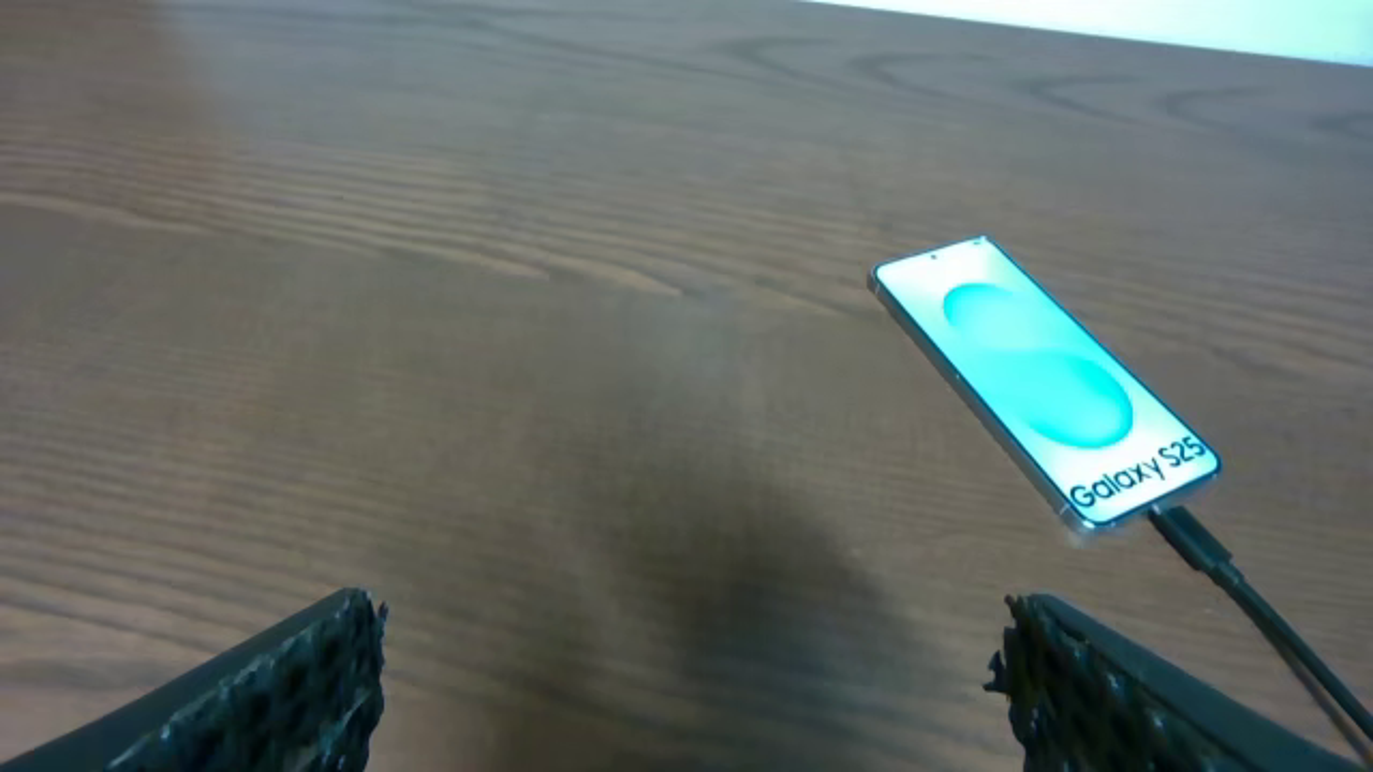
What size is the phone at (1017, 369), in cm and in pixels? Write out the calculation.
Physical size ≈ 14.6 cm
Edge pixels: (901, 259), (1162, 507)
Size in the image = √((1162 - 901)² + (507 - 259)²) = 360 px
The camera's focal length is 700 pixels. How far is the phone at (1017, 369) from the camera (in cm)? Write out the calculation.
Depth = focal length · physical size / size in the image = 700 · 14.6 / 360 = 28.4 cm
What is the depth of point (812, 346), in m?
0.296
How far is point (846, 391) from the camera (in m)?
0.281
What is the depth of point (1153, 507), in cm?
24.9
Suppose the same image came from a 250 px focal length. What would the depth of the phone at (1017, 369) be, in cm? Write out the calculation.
Depth = focal length · physical size / size in the image = 250 · 14.6 / 360 = 10.1 cm
